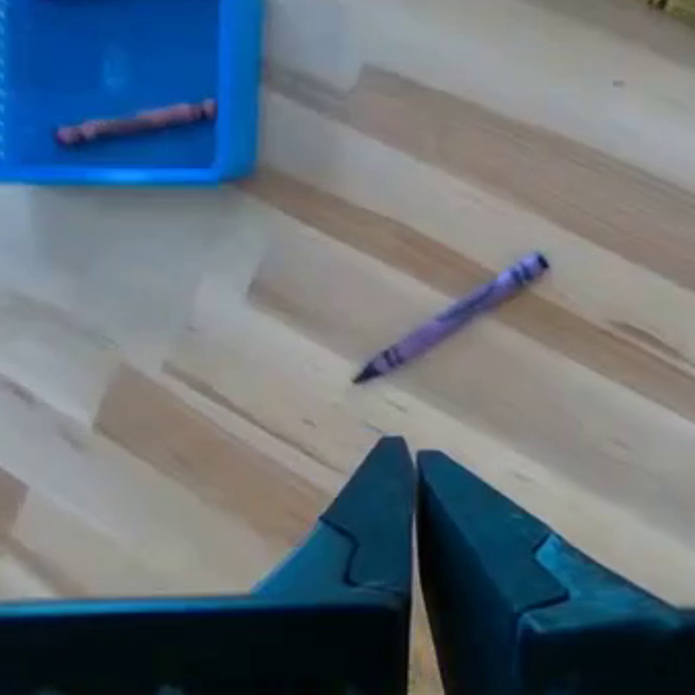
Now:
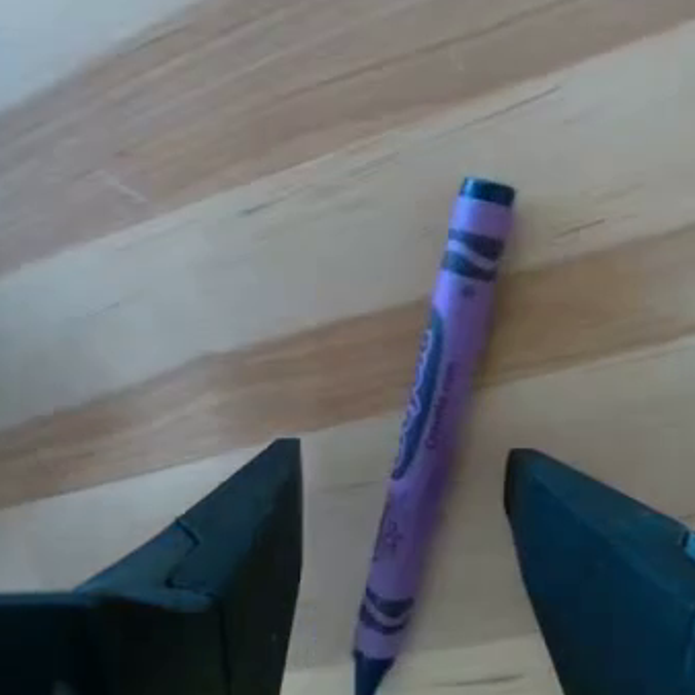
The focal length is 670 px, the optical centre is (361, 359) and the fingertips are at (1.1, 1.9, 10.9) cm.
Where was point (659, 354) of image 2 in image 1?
[547, 350]
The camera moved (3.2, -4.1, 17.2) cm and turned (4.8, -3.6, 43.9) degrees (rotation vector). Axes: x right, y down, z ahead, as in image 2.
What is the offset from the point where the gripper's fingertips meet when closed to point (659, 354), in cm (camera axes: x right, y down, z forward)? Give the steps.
In image 1: (547, 350)
Lens distortion: small
With the camera's turn undone = (547, 350) rotated by (-4.8, 3.6, -43.9) degrees = (549, 258)
Disparity in x = 549 - 659 = -110 px
Pixels from centre = 549 - 361 = 188 px
Depth = (focal length · move right - pixels from centre · move ahead) / disparity = (670 · 3.2 - 188 · 17.2) / (-110) = (2144 - 3233.6) / (-110) = -1089.6 / (-110) = 9.9 cm
Right of the camera = (x - centre x) · depth / focal length = (659 - 361) · 9.9 / 670 = 4.4 cm
Down from the camera = (y - centre y) · depth / focal length = (354 - 359) · 9.9 / 670 = -0.1 cm
From the fingertips = (right, down, depth) - fingertips = (4.4, -0.1, 9.9) - (1.1, 1.9, 10.9) = (3.3, -2.0, -1.0) cm
Between the fingers? no
